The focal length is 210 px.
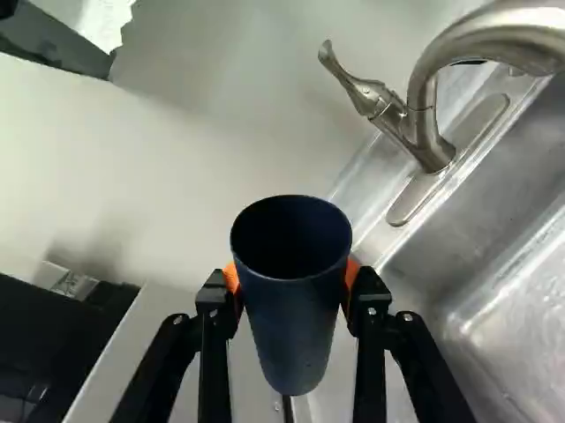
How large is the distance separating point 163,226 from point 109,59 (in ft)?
0.952

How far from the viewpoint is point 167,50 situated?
0.327m

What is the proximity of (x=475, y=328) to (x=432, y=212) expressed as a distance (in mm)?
230

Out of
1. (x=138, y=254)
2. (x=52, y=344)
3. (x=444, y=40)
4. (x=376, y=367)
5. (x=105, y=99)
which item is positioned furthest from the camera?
(x=138, y=254)

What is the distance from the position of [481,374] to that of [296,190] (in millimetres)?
431

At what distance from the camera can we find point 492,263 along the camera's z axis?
376 mm

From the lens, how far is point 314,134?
41.5 centimetres

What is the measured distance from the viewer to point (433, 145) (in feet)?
1.043

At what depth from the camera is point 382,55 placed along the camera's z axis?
377mm

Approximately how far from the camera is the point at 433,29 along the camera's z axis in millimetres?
371

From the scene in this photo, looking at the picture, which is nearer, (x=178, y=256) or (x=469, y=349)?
(x=469, y=349)

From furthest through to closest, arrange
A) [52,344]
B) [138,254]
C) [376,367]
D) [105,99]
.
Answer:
[138,254] → [105,99] → [52,344] → [376,367]

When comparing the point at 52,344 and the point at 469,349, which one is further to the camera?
the point at 469,349

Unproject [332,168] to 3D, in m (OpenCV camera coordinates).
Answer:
(0.086, -0.108, 0.450)

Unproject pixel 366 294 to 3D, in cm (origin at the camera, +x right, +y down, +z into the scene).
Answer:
(4.3, 4.3, 12.1)

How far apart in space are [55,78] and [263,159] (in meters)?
0.350

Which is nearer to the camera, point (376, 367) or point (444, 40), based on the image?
point (376, 367)

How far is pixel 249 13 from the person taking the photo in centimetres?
32.3

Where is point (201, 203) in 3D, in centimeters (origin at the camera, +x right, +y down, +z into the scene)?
(-18.6, -3.4, 43.7)

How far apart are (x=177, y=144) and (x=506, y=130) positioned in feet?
1.733

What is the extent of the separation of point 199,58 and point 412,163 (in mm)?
427

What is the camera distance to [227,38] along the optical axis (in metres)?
0.332

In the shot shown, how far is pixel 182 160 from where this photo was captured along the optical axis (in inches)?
15.64
